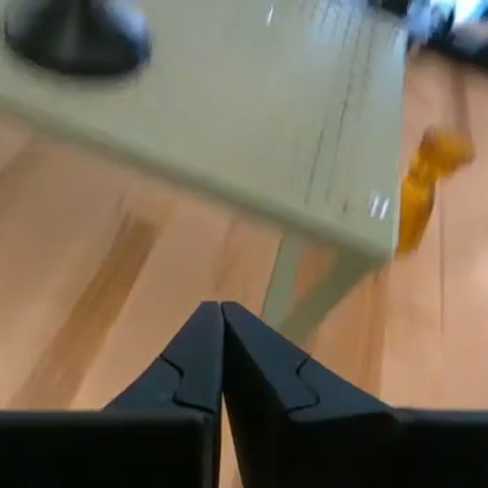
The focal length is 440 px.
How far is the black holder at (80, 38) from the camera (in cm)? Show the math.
Real size: about 6.6 cm
Edges: (7, 38), (148, 38)
Size in pixels = 148 - 7 = 141 px
Depth = focal length * real size / size in pixels = 440 * 6.6 / 141 = 20.6 cm
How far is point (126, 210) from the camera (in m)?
0.344
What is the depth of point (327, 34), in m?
0.284
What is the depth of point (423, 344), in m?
0.326
